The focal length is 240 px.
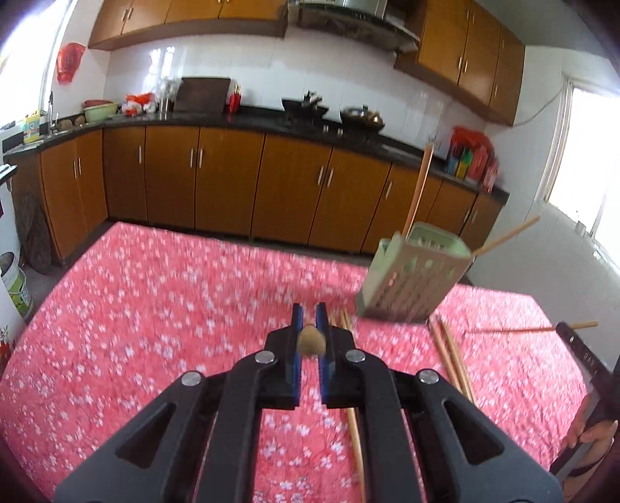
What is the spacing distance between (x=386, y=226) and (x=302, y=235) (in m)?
0.57

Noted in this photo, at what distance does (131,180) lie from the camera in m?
1.18

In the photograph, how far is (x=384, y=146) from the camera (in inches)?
62.91

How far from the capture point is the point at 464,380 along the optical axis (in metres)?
0.26

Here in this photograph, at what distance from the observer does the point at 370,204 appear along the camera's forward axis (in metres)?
1.44

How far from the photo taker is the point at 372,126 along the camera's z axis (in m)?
1.34

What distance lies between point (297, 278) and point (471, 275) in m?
2.10

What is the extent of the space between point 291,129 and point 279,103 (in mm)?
514

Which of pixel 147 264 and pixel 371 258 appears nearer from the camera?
pixel 147 264

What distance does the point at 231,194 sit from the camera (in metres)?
1.33

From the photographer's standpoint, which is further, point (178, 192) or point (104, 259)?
point (178, 192)

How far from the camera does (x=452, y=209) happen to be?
1.49m

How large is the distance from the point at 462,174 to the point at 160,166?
2.27 meters

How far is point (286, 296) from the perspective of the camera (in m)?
0.34

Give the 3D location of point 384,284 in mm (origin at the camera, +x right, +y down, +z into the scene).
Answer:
(100, 42, 303)

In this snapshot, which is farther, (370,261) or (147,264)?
(370,261)

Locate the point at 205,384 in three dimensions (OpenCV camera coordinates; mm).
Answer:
(-33, 42, 63)
